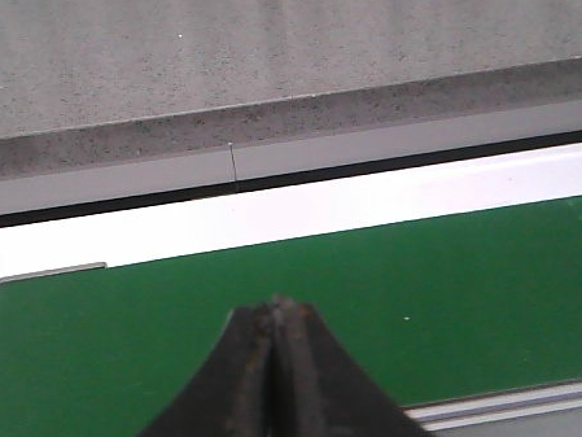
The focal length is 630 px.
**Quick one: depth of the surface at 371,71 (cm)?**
59.0 cm

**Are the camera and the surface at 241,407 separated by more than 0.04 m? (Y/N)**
Y

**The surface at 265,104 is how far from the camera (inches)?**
22.2 in

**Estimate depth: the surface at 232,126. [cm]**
57.3 cm

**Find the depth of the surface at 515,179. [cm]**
59.8 cm

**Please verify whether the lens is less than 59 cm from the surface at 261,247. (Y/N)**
Y

